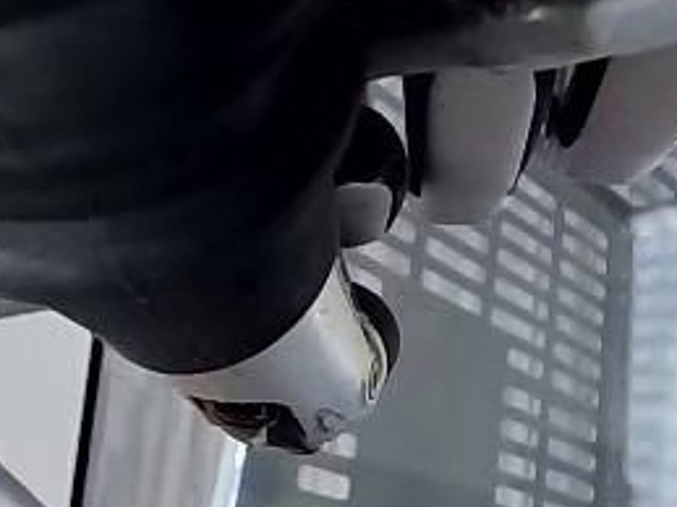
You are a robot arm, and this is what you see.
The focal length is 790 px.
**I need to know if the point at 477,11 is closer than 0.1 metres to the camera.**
yes

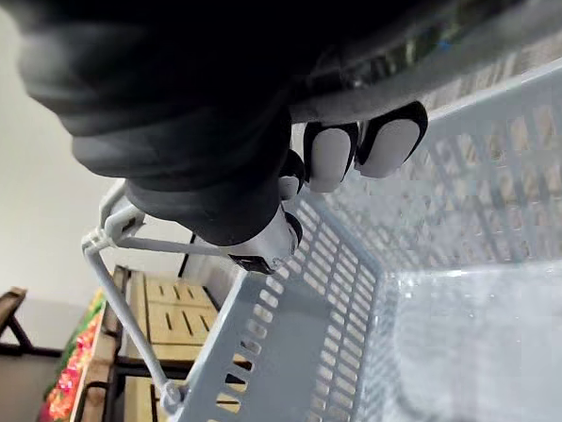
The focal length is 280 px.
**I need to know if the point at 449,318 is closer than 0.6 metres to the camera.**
yes

